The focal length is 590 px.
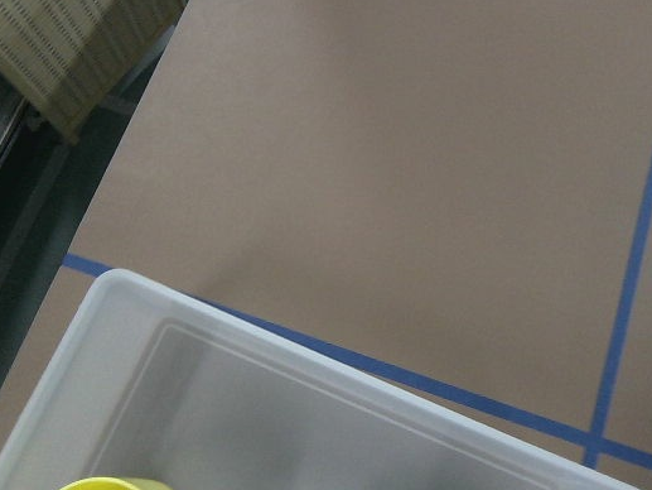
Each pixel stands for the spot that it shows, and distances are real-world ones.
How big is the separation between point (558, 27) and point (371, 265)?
270 millimetres

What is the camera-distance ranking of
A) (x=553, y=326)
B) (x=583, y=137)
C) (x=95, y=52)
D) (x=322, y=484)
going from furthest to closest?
(x=95, y=52), (x=583, y=137), (x=553, y=326), (x=322, y=484)

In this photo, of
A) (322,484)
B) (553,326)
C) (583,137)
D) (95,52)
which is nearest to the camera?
(322,484)

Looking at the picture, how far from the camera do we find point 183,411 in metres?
0.418

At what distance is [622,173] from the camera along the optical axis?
461 mm

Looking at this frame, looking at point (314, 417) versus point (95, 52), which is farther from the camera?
point (95, 52)

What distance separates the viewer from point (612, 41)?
0.493 meters

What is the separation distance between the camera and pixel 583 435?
16.12 inches

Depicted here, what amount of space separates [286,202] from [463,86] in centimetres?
17.7

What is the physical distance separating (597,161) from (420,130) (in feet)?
0.476

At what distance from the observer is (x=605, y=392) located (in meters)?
0.417

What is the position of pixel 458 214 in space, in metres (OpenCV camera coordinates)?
(0.103, -0.024, 0.454)

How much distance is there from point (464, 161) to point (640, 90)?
0.167 metres

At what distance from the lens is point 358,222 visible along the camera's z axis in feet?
1.486

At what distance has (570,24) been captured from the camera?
0.497m

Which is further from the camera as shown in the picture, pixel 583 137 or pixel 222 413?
pixel 583 137

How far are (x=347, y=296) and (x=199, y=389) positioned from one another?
0.124 metres

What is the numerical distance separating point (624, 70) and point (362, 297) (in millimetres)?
299

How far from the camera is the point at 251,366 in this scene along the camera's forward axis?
424 millimetres

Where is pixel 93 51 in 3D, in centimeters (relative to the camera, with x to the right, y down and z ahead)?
(-42.4, -35.4, 108.6)

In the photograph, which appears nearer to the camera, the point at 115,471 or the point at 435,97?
the point at 115,471

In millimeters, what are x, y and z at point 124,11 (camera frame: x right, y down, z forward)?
(-374, -432, 1097)

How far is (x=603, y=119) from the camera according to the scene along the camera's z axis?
1.553 feet
